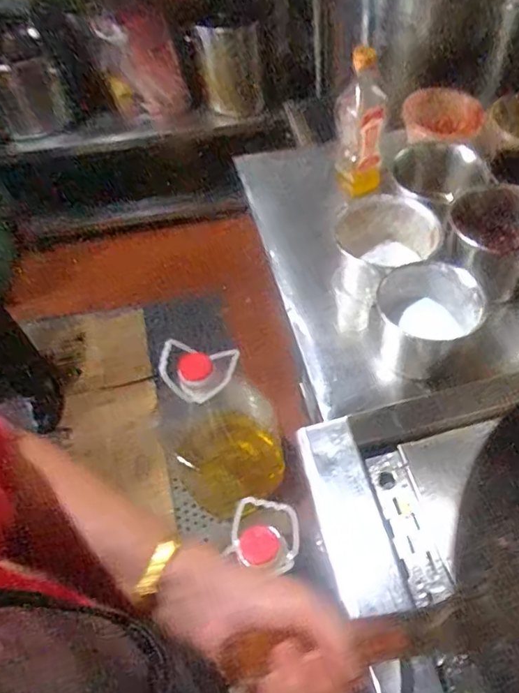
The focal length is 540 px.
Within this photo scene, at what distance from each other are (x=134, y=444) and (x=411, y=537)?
1269 millimetres

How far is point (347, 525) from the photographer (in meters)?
0.61

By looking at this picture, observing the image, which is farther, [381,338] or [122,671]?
[381,338]

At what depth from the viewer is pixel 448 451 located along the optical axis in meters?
0.66

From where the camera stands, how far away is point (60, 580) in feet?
1.14

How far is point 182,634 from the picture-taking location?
0.33 meters

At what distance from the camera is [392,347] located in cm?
74.0

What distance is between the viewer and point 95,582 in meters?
0.35

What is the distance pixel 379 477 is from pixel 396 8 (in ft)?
3.13

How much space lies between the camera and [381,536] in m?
0.60

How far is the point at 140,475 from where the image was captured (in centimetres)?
166.9

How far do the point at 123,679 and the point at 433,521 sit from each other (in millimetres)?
399

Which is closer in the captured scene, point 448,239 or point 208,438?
point 448,239

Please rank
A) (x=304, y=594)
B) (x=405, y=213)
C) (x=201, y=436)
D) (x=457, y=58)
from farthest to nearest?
(x=201, y=436) → (x=457, y=58) → (x=405, y=213) → (x=304, y=594)

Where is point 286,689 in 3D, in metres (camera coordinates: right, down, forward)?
(0.016, 0.206, 0.297)

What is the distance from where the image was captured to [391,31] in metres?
1.14

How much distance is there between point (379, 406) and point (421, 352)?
0.332 feet

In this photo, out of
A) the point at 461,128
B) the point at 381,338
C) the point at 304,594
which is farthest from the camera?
the point at 461,128

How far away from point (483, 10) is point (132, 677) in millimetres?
1247

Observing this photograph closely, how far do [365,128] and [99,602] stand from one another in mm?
818

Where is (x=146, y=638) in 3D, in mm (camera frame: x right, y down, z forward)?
(-72, 192, 341)

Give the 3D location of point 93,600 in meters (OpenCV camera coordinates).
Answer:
(-0.105, 0.166, 0.346)

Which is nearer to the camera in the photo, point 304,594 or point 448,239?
point 304,594
